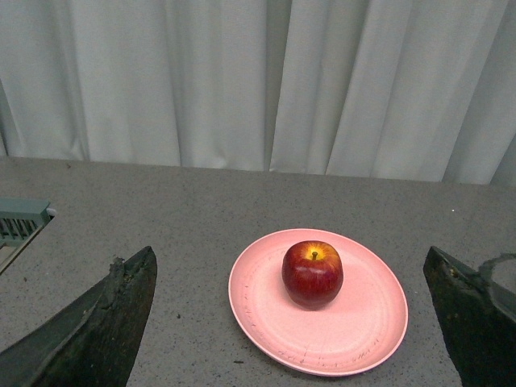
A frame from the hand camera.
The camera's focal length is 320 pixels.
**If you covered the half of the photo that does show the part of the plate at pixel 347,338, which half would stay visible, right or left?**
Left

**Suppose the plate at pixel 347,338 moved straight down the image without any sideways drift. Would it end up in the right half of the frame?**
Yes

